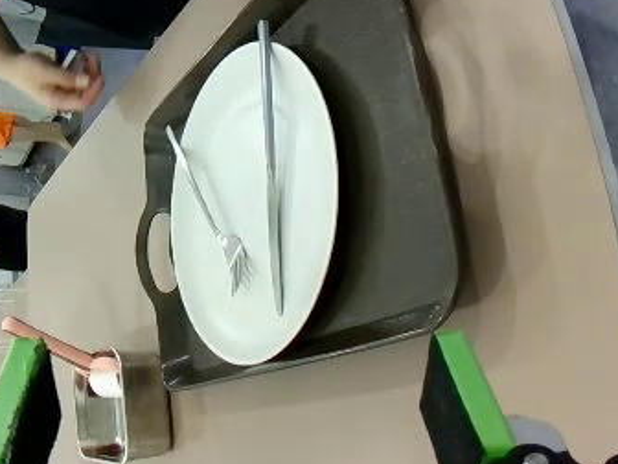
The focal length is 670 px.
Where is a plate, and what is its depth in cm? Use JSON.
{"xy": [241, 328], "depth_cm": 52.4}
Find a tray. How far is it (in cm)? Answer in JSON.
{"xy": [335, 6], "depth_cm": 47.1}
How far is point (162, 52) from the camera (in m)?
0.76
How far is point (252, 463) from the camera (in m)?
0.53
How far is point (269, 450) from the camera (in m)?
0.51
